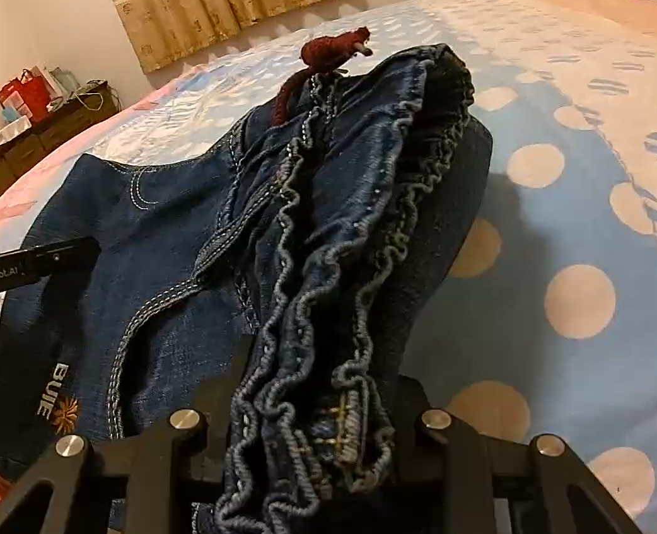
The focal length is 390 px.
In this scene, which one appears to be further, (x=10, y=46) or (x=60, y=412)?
(x=10, y=46)

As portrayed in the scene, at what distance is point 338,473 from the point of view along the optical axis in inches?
2.64

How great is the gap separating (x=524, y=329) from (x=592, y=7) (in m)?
0.647

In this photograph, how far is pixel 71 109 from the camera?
74.68 inches

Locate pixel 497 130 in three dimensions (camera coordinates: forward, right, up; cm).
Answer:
(20.7, 10.3, 8.0)

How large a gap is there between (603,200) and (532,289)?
0.063 meters

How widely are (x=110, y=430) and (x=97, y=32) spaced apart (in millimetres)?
2916

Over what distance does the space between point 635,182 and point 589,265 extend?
0.207 ft

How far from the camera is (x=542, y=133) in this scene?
19.0 cm

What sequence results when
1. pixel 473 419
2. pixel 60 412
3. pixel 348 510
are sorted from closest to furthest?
1. pixel 348 510
2. pixel 473 419
3. pixel 60 412

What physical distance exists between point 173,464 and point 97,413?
0.119 meters

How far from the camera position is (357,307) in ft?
0.288

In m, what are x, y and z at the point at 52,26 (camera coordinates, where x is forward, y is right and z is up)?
(1.892, -2.024, 1.762)

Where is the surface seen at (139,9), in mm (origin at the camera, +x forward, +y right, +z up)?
(1852, -1197, 1638)

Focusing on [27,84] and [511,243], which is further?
[27,84]

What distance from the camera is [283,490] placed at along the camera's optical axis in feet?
0.212

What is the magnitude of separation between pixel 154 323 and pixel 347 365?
0.116 m

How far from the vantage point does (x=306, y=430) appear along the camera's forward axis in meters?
0.073

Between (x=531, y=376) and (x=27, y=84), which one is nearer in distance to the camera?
(x=531, y=376)

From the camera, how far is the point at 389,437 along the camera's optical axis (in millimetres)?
74

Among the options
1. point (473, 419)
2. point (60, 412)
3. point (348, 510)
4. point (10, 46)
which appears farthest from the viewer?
point (10, 46)

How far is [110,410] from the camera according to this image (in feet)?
0.473

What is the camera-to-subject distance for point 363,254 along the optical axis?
0.093 m
